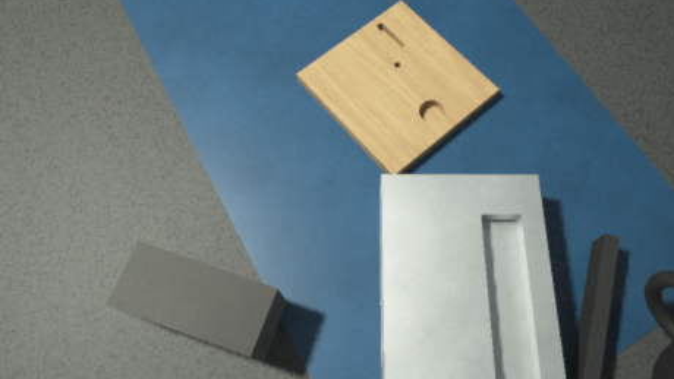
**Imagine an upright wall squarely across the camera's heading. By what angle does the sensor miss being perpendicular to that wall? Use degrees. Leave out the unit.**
21

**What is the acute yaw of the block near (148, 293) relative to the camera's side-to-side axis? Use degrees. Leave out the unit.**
20

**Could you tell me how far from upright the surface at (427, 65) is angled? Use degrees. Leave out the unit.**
90

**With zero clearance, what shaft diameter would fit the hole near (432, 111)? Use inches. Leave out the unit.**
0.8

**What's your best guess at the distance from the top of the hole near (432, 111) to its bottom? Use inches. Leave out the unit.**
0.3

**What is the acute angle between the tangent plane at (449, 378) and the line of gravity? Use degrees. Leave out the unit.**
90

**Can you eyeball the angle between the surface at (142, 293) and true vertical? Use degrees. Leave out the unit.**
90

